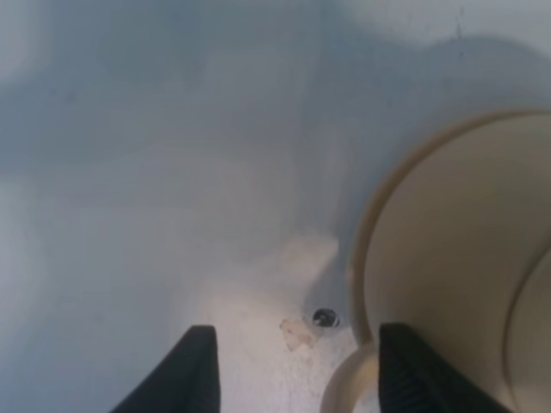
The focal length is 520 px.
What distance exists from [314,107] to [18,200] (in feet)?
0.339

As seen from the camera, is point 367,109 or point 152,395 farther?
point 367,109

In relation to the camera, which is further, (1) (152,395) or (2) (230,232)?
(2) (230,232)

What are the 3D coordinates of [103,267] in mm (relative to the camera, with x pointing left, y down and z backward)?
(58, 21, -177)

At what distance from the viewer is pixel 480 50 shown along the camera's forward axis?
0.171 m

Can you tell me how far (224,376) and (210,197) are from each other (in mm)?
63

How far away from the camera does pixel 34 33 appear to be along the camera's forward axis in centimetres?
16.7

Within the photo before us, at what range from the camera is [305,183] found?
17.8 centimetres

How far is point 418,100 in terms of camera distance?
17.3cm

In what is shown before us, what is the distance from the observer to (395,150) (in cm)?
17.4

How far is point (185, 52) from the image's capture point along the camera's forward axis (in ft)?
0.556

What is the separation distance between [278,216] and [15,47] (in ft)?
0.328

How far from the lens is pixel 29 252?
0.581 ft

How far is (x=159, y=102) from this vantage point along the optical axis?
172mm

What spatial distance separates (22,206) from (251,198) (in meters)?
0.076

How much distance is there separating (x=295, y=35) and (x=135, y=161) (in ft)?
0.219

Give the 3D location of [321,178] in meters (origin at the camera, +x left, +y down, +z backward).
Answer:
(-0.016, -0.009, -0.177)

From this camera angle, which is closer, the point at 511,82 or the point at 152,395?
the point at 152,395

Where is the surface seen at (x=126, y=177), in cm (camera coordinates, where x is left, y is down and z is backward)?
(4.9, -0.9, -17.6)

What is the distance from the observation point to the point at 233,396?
0.607 feet
